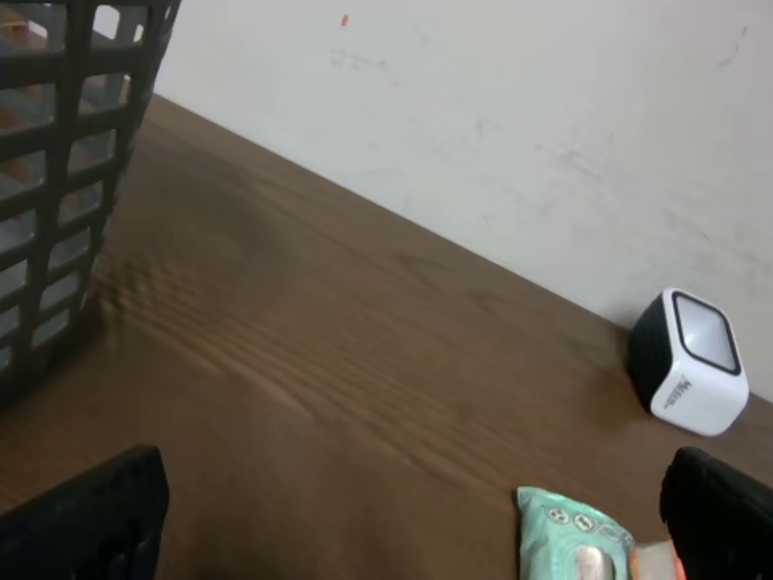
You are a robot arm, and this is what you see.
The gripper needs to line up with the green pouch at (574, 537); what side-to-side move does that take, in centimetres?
Right: 9.2 cm
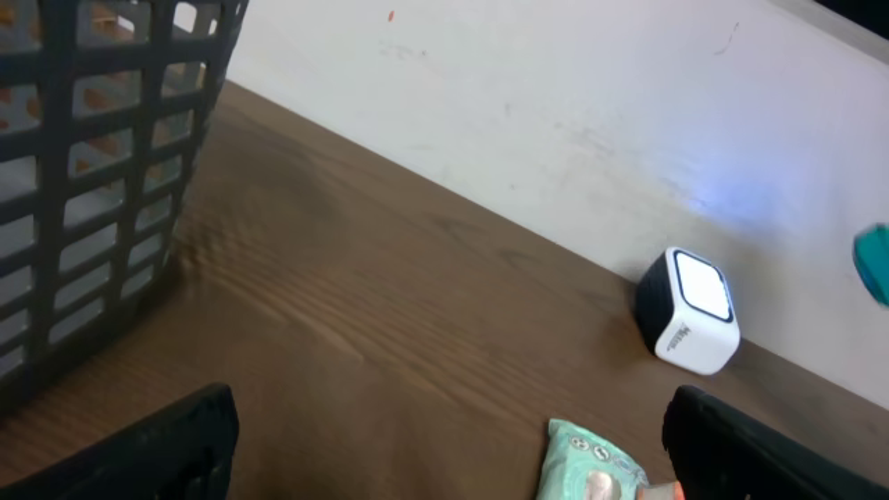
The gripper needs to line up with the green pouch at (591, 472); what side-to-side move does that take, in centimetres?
Right: 9.1 cm
